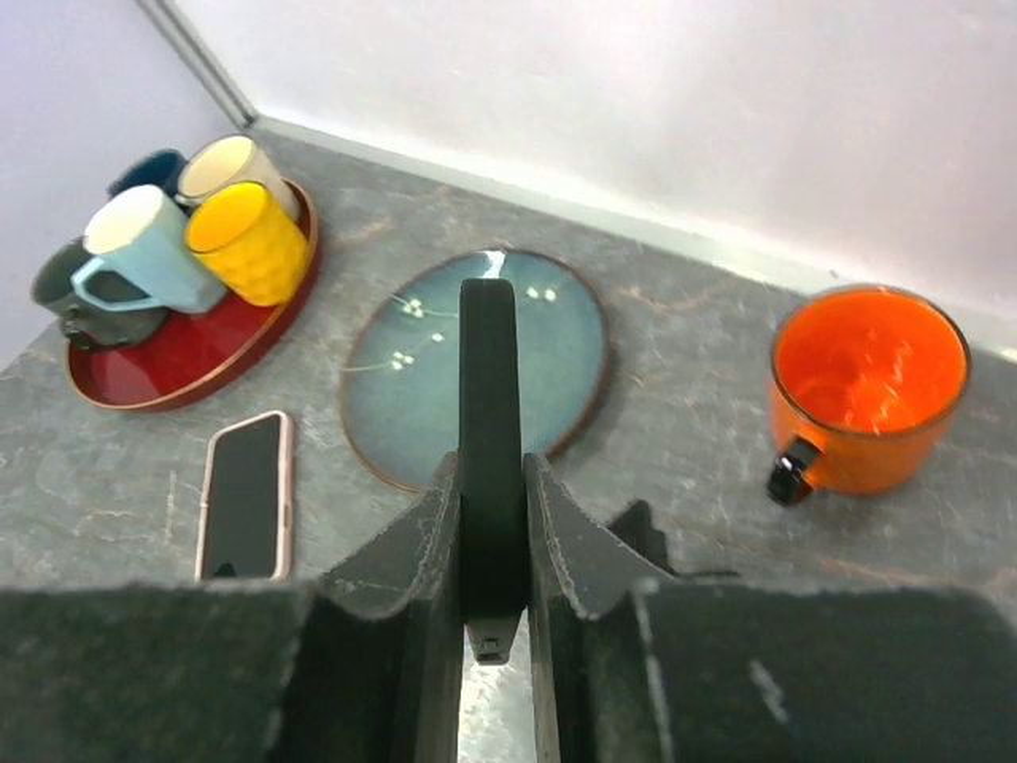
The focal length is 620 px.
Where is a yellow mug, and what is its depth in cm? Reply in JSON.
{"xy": [242, 234], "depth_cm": 53.1}
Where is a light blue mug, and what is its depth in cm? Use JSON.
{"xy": [135, 234], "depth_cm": 53.8}
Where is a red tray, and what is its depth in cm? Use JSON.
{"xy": [196, 353], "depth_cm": 60.5}
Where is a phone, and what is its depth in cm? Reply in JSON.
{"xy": [245, 531], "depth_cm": 46.5}
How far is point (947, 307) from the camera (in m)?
0.400
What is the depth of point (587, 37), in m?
0.419
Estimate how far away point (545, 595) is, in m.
0.073
